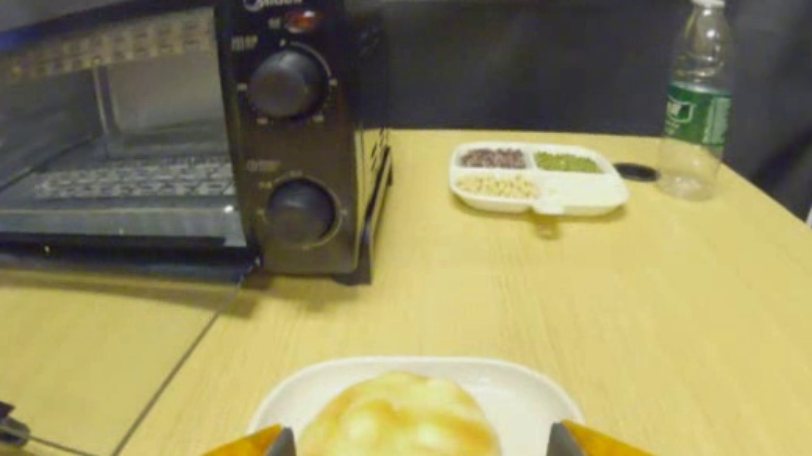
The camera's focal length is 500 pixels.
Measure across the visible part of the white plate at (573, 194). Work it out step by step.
True span ~ 15.9 cm
Opposite edges: (448, 172), (623, 184)
Span in the image = sqrt((623 - 448)**2 + (184 - 172)**2) = 175 px
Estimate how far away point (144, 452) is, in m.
0.19
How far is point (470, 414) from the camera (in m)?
0.17
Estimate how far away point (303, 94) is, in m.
0.23
